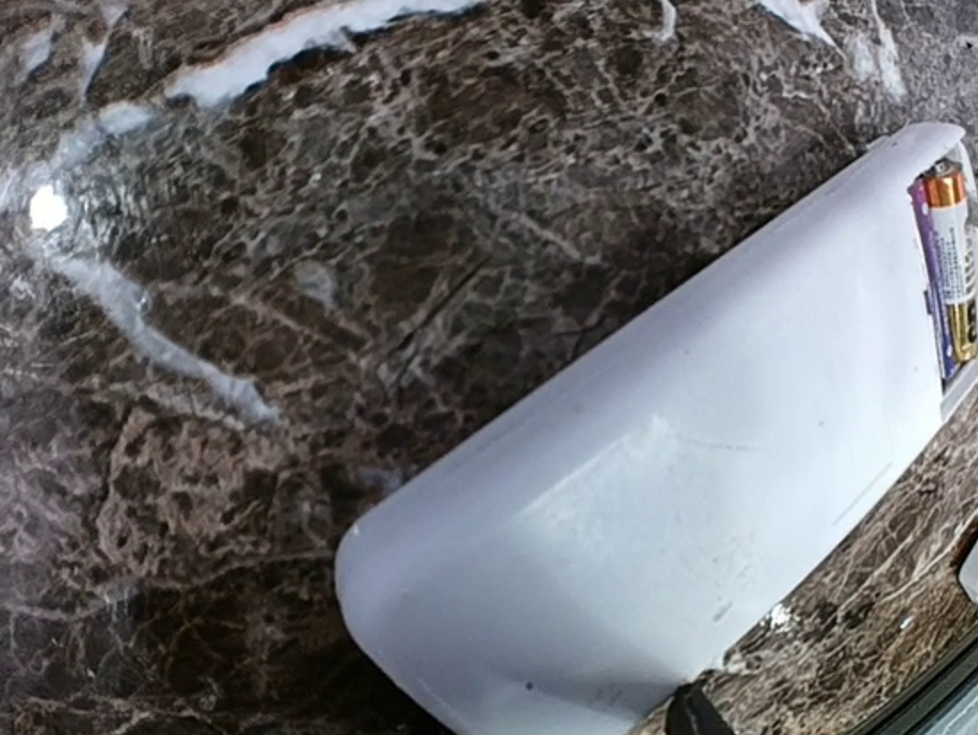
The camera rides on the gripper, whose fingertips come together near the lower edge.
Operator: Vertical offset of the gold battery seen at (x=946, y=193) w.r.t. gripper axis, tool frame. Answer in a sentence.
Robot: In the tool frame, the up-or-down offset from the tool line to the gold battery seen at (x=946, y=193) is 8.3 cm up.
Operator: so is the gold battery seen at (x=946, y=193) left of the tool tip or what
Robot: No.
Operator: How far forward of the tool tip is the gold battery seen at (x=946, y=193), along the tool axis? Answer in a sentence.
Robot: Depth-wise, along the approach, the gold battery seen at (x=946, y=193) lies in front of the fingers by 3.3 cm.
